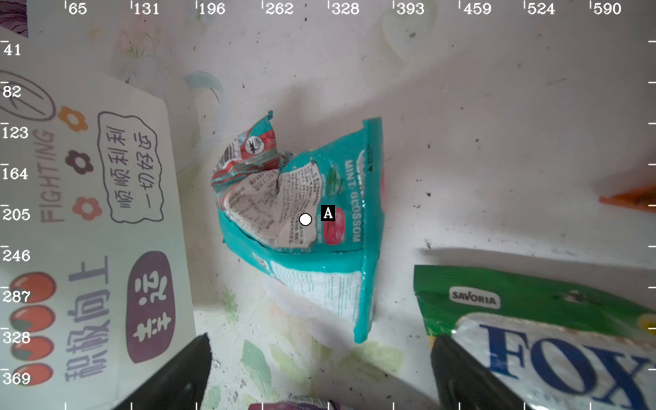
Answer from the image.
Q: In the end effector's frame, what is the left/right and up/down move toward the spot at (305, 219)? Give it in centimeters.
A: Left by 1 cm and up by 3 cm
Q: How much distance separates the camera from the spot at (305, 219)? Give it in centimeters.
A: 12 cm
